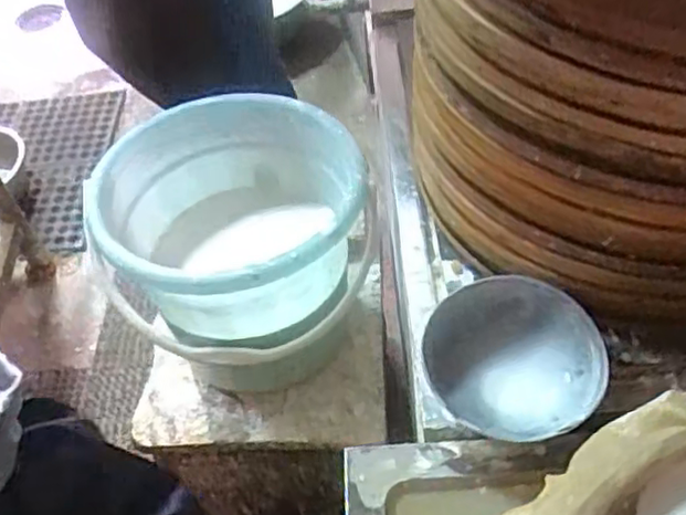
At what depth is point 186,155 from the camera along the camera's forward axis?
103.2 centimetres

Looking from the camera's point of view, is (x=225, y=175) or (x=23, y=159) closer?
(x=225, y=175)

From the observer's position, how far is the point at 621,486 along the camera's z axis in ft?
1.534

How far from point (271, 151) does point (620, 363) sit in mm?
563

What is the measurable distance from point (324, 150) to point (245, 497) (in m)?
0.572

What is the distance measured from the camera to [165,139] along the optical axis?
1.017 m

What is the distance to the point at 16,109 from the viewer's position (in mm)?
2271

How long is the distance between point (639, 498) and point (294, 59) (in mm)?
1707

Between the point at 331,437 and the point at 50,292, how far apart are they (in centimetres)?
106.3

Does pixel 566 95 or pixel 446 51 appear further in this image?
pixel 446 51

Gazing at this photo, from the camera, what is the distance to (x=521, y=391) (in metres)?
0.704

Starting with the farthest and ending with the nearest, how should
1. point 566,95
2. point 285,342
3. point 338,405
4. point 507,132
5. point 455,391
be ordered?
1. point 338,405
2. point 285,342
3. point 455,391
4. point 507,132
5. point 566,95

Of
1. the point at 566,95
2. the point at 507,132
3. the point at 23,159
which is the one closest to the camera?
the point at 566,95

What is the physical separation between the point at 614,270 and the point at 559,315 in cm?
7.2

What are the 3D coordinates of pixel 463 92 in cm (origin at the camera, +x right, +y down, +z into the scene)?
(10.6, -14.5, 64.3)

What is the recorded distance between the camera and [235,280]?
0.802 m

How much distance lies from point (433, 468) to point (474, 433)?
0.164 feet

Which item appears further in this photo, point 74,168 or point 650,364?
point 74,168

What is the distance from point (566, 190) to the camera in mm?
622

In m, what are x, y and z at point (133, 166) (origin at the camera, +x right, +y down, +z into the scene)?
(-0.287, -0.125, 1.013)

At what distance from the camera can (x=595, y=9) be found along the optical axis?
0.488 meters

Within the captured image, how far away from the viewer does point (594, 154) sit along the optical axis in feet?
1.867

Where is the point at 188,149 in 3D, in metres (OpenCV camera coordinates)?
(-0.215, -0.150, 1.027)
